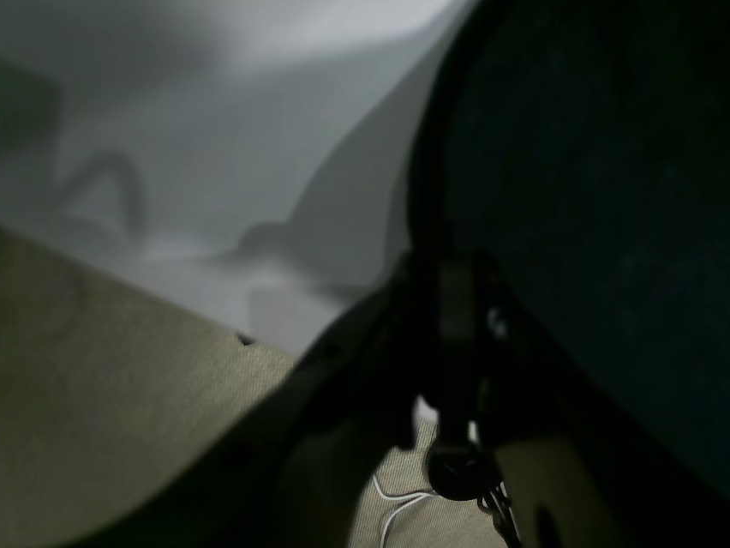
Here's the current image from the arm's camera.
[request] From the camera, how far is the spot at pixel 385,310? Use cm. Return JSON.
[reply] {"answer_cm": 9.6}
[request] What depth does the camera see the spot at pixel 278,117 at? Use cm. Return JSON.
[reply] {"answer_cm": 12.6}
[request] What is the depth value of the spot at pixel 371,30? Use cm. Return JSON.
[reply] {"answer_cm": 12.0}
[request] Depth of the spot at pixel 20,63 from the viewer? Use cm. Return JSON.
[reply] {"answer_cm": 12.2}
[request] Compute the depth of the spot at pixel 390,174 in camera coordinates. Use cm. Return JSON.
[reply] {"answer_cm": 13.1}
